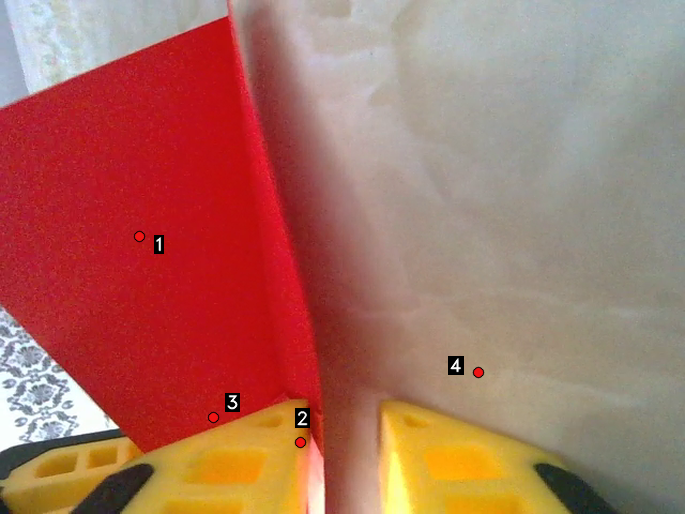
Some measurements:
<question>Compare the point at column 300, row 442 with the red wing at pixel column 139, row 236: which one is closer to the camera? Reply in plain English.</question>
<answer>Depth-wise, of the point at column 300, row 442 and the red wing at pixel column 139, row 236, the nearer is the point at column 300, row 442.</answer>
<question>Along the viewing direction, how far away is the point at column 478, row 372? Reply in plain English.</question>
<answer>The distance from the camera to the point at column 478, row 372 is 7.6cm.</answer>
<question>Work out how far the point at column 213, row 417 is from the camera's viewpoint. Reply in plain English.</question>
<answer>The point at column 213, row 417 lies at roughly 12.1cm from the camera.</answer>
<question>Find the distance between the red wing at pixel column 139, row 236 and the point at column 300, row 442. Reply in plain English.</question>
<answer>The distance from the red wing at pixel column 139, row 236 to the point at column 300, row 442 is 6.4cm.</answer>
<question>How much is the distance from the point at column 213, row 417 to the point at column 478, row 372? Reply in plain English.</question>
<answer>Straight-line distance, the point at column 213, row 417 to the point at column 478, row 372: 8.0cm.</answer>
